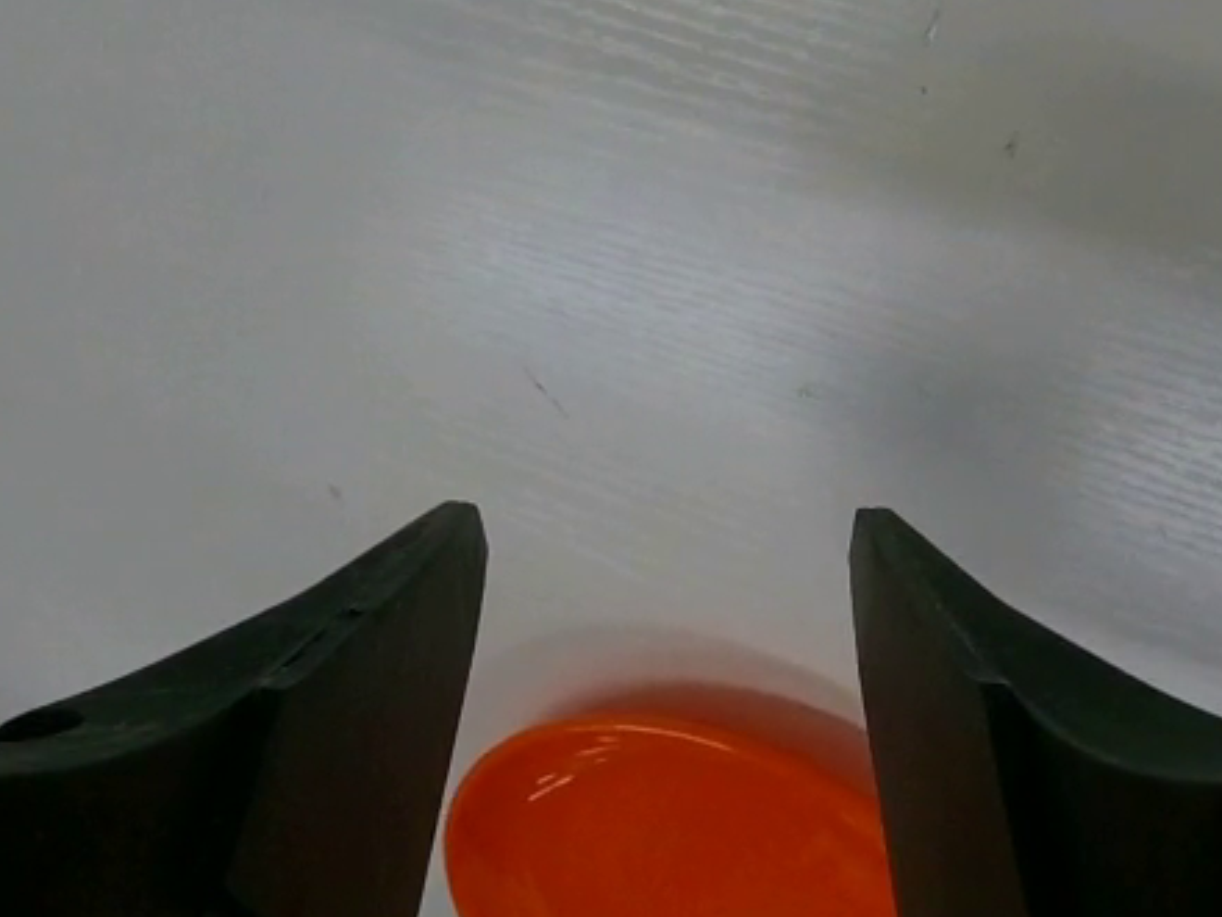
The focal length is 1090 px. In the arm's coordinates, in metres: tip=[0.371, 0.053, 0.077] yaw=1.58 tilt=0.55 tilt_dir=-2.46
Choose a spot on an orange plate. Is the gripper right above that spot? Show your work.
Orange plate: pixel (670, 885)
Going straight down, the gripper lands at: (798, 356)
Error right in the picture ≈ -0.026 m
Error up in the picture ≈ -0.150 m
Picture right, in the arm's axes = (cos(yaw), sin(yaw)) = (cos(1.58), sin(1.58)) = (-0.009, 1.000)
Picture up, in the arm's axes = (-sin(yaw), cos(yaw)) = (-1.000, -0.009)
Move = error right · picture right + error up · picture up = -0.026 · (-0.009, 1.000) + (-0.150) · (-1.000, -0.009) = (0.150, -0.025) m
New position = tip + move = (0.371, 0.053) + (0.150, -0.025) = (0.521, 0.028) m
Distance to move = √(0.150² + (-0.025)²) = 0.152 m
Lined up (within 0.02 m)? 0.152 ≥ 0.02, so no
